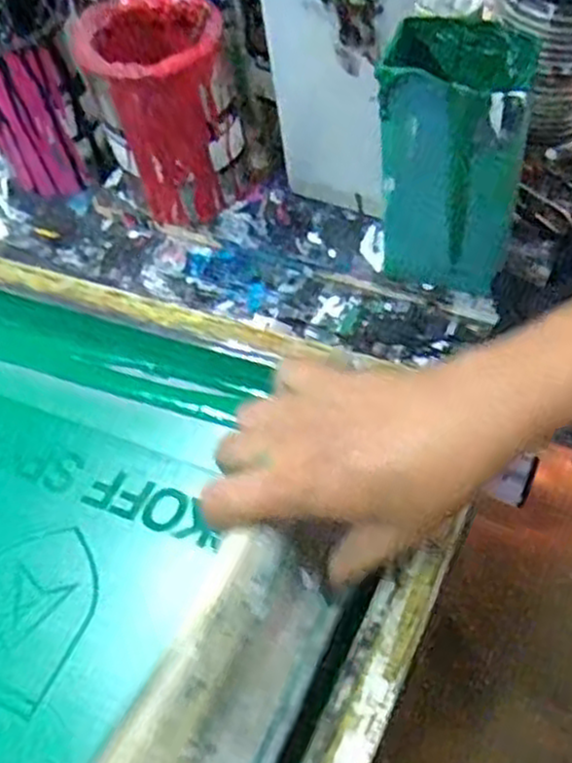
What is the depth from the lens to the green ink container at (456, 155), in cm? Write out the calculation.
Edges: (463, 18), (422, 286)
Actual size across the line of sight: about 19.3 cm
Size in pixels = sqrt((463 - 422)^2 + (286 - 18)^2) = 271 px
Focal length: about 770 px
Distance from the camera = focal length * actual size / size in pixels = 770 * 19.3 / 271 = 54.8 cm
